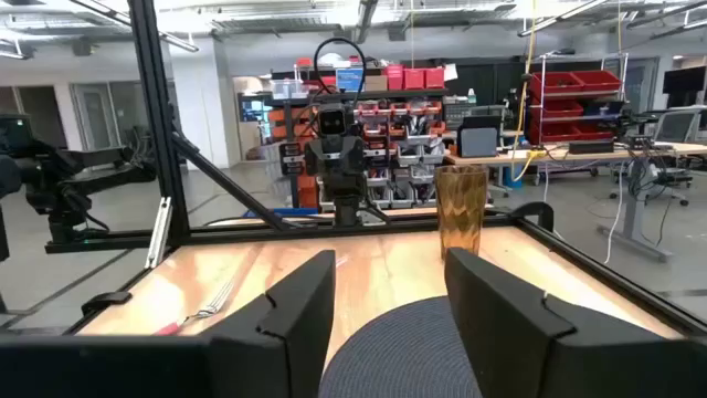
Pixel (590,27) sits 474.7 cm from the camera.
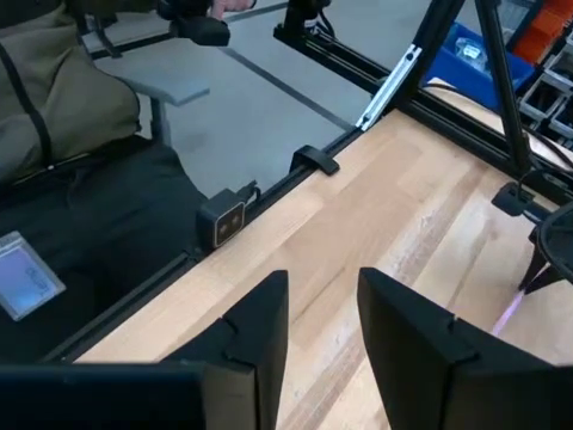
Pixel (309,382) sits 34.1 cm from the camera.
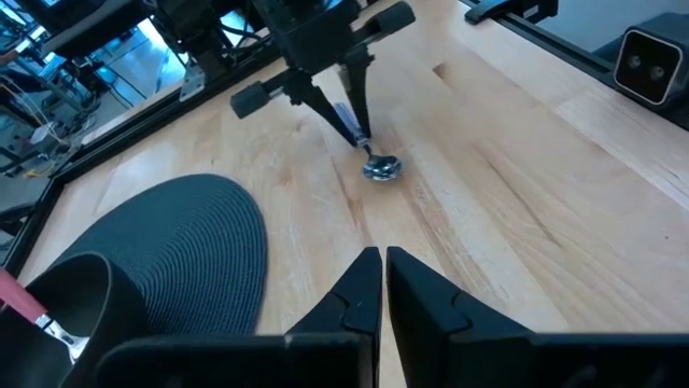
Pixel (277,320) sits 26.4 cm from the camera.
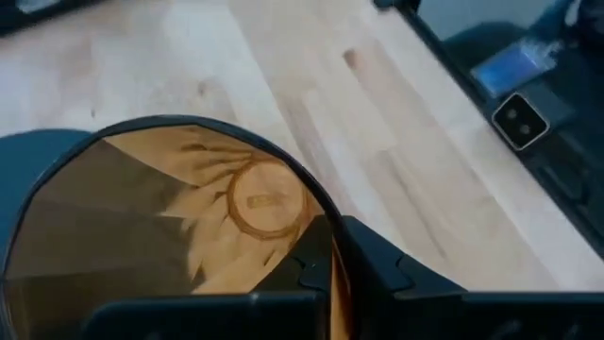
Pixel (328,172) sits 29.2 cm from the camera.
